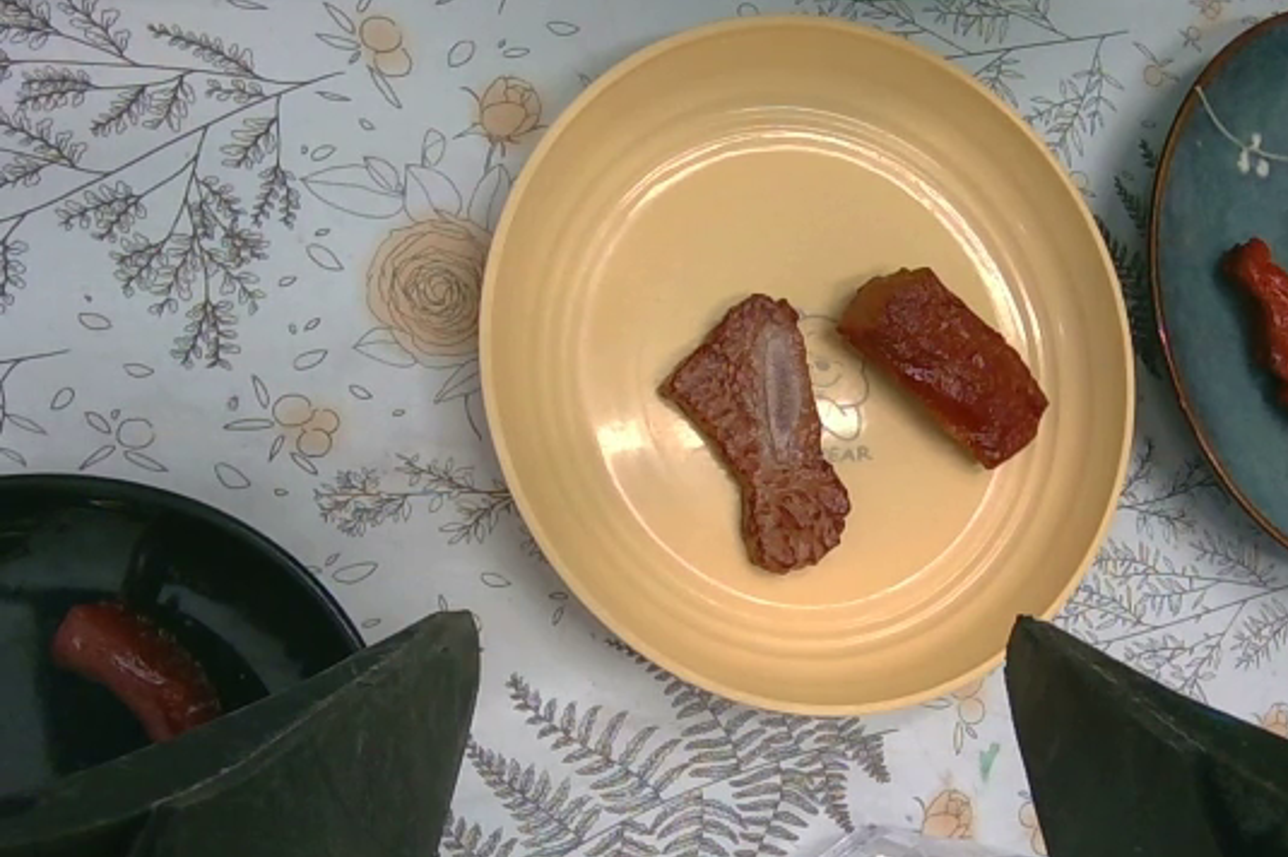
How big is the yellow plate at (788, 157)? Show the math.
Actual size ≈ 19.6 cm
Edge pixels: (786, 20), (827, 710)
Size in pixels = √((827 - 786)² + (710 - 20)²) = 691 px
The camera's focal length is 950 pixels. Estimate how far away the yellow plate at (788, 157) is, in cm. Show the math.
Distance from the camera = focal length · actual size / size in pixels = 950 · 19.6 / 691 = 26.9 cm
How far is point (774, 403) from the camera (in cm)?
27.4
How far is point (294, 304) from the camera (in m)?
0.247
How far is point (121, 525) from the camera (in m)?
0.218
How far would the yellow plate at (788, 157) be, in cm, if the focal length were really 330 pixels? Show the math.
Distance from the camera = focal length · actual size / size in pixels = 330 · 19.6 / 691 = 9.4 cm
